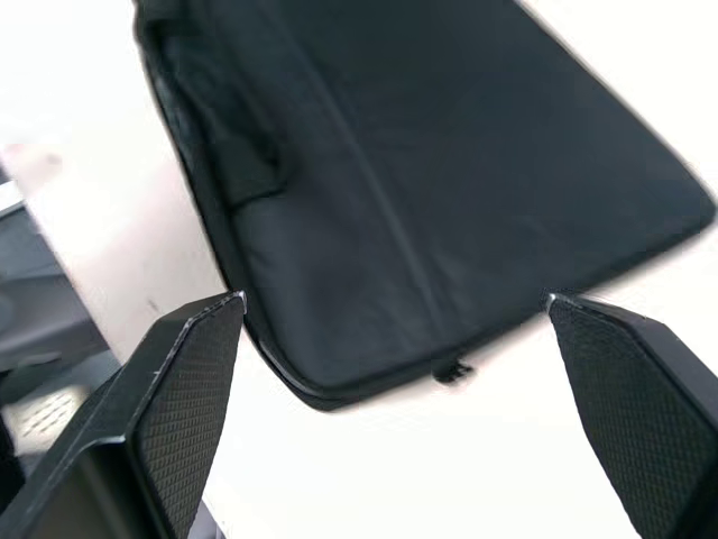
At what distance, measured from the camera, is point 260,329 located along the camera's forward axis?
225 millimetres

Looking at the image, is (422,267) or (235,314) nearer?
(235,314)

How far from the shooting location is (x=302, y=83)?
11.51 inches

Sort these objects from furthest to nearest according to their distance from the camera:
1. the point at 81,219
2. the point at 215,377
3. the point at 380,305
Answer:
1. the point at 81,219
2. the point at 380,305
3. the point at 215,377

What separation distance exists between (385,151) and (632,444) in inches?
8.53

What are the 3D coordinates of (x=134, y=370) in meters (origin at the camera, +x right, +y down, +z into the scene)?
(-0.034, 0.016, 0.067)

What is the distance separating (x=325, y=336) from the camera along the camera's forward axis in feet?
0.707

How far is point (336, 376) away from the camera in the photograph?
0.717ft

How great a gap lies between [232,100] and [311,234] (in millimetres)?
115

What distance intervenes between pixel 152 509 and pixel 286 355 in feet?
0.522

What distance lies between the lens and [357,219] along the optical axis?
0.242 m

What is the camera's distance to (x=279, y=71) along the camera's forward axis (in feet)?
0.979

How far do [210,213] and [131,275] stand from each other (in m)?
0.075

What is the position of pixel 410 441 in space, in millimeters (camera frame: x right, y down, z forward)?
(26, 89, 226)

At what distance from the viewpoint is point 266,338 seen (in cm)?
22.3

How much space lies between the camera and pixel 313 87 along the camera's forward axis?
29.0cm

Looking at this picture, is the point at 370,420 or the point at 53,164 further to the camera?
the point at 53,164

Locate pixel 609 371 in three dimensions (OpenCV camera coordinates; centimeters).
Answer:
(4.6, 1.9, 8.0)

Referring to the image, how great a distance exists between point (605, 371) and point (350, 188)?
18.8 cm

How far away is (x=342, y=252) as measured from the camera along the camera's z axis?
233mm

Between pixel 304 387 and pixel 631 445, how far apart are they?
16.7 centimetres

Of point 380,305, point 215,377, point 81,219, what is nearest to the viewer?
point 215,377

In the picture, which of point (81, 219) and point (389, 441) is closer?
point (389, 441)
